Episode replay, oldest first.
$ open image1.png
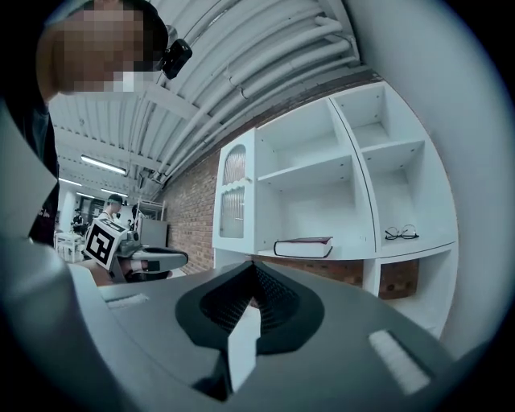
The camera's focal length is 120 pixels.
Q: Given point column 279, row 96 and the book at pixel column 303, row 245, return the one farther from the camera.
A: point column 279, row 96
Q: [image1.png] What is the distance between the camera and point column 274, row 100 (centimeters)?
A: 98.8cm
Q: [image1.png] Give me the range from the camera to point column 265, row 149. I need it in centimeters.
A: 65.4cm
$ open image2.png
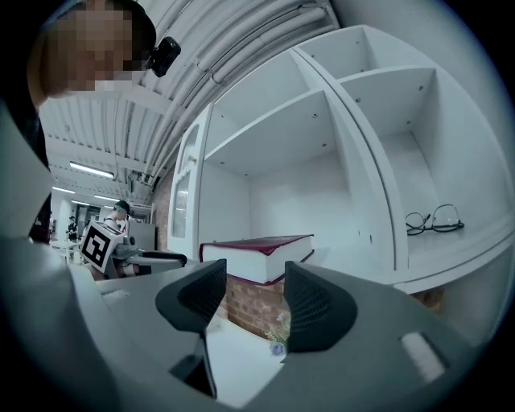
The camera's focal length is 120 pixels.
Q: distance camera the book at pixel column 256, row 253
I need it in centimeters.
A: 13.7cm
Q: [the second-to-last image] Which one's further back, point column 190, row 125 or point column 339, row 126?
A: point column 190, row 125
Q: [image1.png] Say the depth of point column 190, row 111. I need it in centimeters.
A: 123.8cm
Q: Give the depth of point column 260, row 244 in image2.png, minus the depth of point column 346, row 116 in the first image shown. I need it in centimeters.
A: -28.9cm
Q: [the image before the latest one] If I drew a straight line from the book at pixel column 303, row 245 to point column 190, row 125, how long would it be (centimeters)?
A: 162.4cm
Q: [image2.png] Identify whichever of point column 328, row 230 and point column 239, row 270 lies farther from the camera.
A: point column 328, row 230
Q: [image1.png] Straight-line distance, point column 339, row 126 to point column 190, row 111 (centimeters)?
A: 170.6cm
